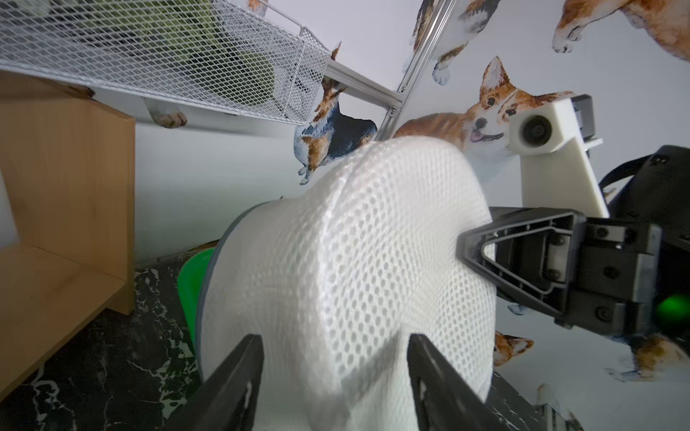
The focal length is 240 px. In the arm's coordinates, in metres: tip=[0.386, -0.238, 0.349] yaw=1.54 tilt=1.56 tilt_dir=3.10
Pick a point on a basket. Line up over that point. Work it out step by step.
Basket: at (197, 52)
Spot straight below the gripper: (337, 347)
Error right in the picture ≈ -0.172 m
Error up in the picture ≈ 0.225 m
Picture right, in the arm's axes = (cos(yaw), sin(yaw)) = (cos(1.54), sin(1.54)) = (0.031, 1.000)
Picture up, in the arm's axes = (-sin(yaw), cos(yaw)) = (-1.000, 0.031)
Move = error right × picture right + error up × picture up = -0.172 × (0.031, 1.000) + 0.225 × (-1.000, 0.031) = (-0.230, -0.165) m
Target = tip + move = (0.386, -0.238) + (-0.230, -0.165) = (0.156, -0.403) m
Length of the move = √((-0.230)² + (-0.165)²) = 0.283 m
Lined up before moving (within 0.02 m)? 0.283 ≥ 0.02, so no
